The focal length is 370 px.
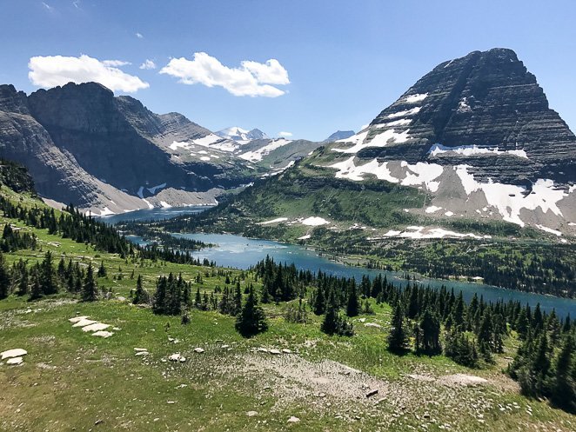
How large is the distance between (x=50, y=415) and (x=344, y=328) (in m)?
40.1

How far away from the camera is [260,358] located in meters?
43.7

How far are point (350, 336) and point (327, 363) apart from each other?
1402 centimetres

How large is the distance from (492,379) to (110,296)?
5955cm

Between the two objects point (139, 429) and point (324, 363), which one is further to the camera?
point (324, 363)

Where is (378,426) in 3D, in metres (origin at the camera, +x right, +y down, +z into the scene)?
(7.81, 18.08, 32.03)

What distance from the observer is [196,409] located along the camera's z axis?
1249 inches

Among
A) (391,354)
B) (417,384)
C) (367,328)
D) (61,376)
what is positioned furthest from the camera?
(367,328)

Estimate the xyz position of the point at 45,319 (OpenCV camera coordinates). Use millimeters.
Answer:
(-32458, 13869, 49969)

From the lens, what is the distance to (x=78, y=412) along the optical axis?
3014 centimetres

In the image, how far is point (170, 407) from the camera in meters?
31.7

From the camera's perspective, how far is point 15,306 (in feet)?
184

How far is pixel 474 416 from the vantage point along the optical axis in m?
35.6

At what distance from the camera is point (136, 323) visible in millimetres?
49781

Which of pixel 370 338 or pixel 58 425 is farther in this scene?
pixel 370 338

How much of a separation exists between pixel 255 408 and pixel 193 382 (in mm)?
7175

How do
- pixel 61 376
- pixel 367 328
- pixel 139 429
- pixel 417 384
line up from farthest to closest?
pixel 367 328 → pixel 417 384 → pixel 61 376 → pixel 139 429

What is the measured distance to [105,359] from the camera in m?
39.3

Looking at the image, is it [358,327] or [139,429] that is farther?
[358,327]

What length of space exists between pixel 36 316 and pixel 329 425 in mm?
43061

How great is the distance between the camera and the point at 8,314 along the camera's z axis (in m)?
52.0

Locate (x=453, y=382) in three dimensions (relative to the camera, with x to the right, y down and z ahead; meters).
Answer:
(19.15, 19.30, 43.09)

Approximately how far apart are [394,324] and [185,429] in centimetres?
3423
